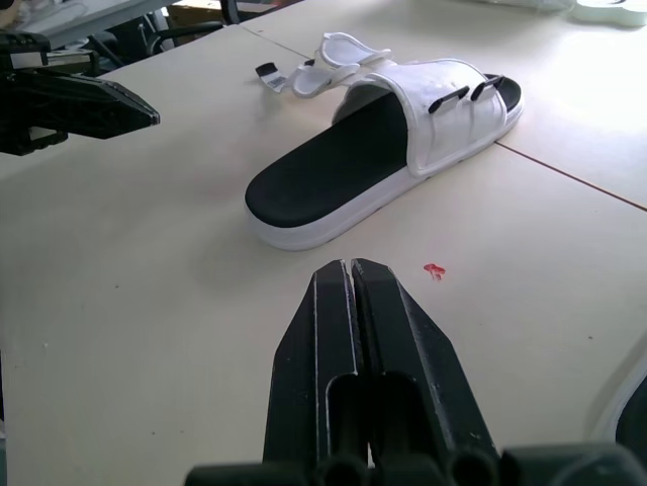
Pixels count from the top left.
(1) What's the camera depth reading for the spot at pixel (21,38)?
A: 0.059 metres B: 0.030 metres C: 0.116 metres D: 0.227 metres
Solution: D
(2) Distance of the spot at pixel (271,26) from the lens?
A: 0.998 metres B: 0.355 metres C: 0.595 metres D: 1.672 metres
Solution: C
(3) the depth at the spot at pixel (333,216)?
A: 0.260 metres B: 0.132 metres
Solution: A
